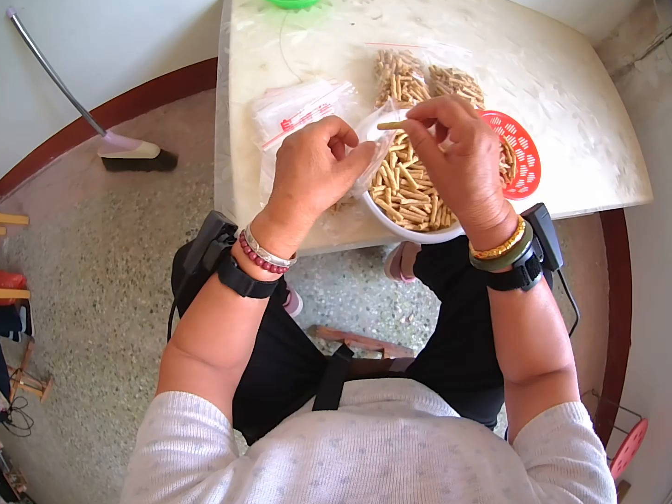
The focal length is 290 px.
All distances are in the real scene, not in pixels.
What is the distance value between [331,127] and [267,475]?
306 millimetres

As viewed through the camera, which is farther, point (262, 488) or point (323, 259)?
point (323, 259)

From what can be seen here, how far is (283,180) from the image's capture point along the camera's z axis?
0.25 meters

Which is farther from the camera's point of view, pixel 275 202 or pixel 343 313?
pixel 343 313

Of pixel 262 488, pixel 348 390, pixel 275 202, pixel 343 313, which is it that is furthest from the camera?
pixel 343 313

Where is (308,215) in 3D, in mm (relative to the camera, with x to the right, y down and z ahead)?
(-24, -31, 246)

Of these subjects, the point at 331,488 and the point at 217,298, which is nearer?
the point at 331,488

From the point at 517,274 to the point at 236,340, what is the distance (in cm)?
28.7

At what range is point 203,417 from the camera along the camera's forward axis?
8.23 inches

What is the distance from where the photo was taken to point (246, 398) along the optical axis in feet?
1.16

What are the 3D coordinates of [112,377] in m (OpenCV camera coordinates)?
(-0.869, 0.496, 0.775)

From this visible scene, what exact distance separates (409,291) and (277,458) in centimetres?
73.9

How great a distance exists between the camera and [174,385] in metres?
0.24

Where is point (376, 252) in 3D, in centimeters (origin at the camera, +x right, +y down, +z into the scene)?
(12.5, 0.2, 86.7)

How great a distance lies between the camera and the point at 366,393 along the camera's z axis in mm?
341

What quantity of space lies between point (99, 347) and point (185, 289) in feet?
3.25

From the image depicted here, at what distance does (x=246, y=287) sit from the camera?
25.8 cm

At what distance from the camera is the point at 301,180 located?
0.24 metres

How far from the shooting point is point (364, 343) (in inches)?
32.06

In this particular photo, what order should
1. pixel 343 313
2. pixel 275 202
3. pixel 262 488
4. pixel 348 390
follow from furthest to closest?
pixel 343 313, pixel 348 390, pixel 275 202, pixel 262 488

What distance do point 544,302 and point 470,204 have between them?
0.13 metres

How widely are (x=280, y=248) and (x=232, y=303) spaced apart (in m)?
0.07

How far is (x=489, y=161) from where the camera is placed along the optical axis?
198 mm
